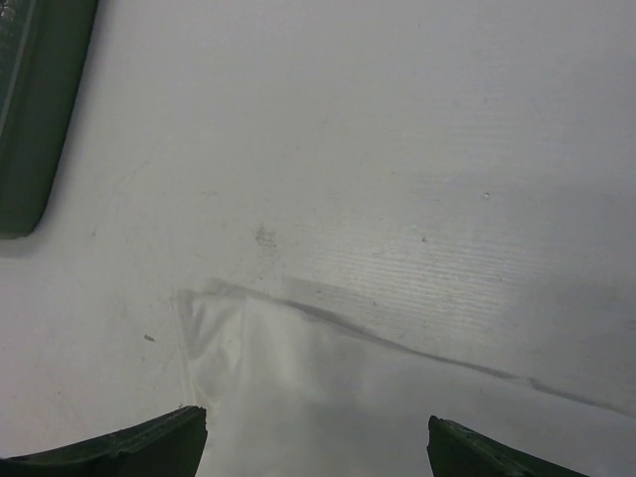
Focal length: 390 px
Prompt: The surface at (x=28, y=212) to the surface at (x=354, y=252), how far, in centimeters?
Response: Around 32.0 cm.

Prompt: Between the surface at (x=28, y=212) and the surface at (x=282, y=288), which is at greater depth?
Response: I'd go with the surface at (x=28, y=212).

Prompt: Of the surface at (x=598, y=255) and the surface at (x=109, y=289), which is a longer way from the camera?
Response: Farther: the surface at (x=109, y=289)

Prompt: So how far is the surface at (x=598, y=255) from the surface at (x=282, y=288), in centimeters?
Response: It's about 16.2 cm.

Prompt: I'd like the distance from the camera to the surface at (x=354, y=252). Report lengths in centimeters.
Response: 22.1 cm, roughly.

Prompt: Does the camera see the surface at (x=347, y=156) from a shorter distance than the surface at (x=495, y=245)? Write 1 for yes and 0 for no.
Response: 0

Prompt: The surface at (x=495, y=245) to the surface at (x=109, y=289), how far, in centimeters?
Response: Straight line: 27.9 cm.

